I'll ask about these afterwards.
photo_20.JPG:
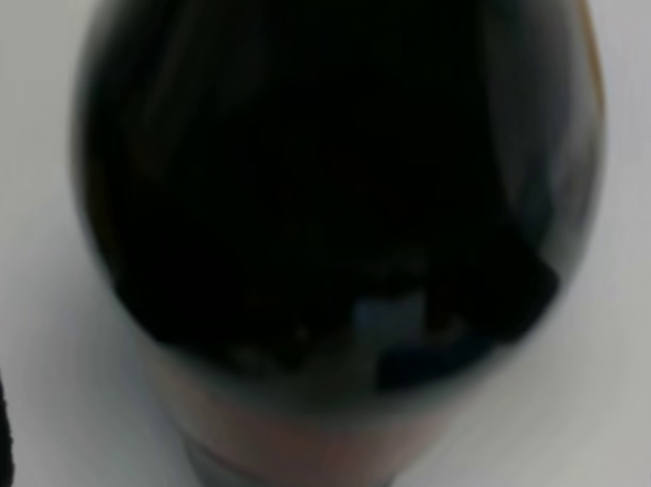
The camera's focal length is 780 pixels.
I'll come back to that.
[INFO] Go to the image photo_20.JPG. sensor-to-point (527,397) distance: 25.1 centimeters
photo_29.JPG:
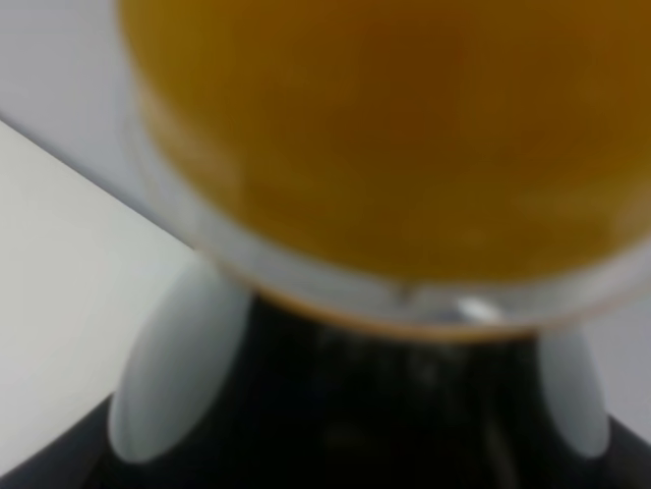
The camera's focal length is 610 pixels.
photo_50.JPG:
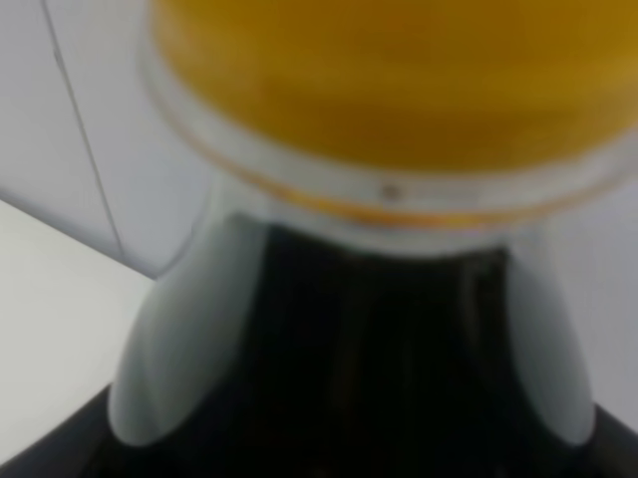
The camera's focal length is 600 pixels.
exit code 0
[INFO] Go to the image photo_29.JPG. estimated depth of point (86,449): 10.0 centimeters
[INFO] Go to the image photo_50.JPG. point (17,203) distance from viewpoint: 38.1 centimeters
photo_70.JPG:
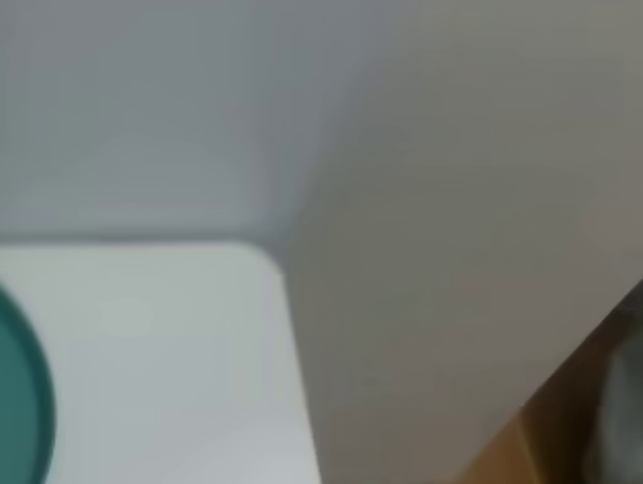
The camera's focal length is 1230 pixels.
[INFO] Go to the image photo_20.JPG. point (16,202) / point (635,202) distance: 21.5 centimeters
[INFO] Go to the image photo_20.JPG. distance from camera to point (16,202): 26.0 centimeters
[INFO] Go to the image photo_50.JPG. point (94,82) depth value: 27.4 centimeters
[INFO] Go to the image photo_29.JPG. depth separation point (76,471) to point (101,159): 26.0 centimeters
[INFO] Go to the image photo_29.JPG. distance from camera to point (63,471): 9.1 centimeters
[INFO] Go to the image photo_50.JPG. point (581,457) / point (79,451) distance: 8.3 centimeters
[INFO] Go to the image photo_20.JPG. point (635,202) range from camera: 28.5 centimeters
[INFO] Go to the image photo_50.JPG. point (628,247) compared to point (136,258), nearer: point (628,247)
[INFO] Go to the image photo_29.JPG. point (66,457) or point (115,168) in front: point (66,457)
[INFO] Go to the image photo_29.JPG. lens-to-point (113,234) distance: 34.6 centimeters
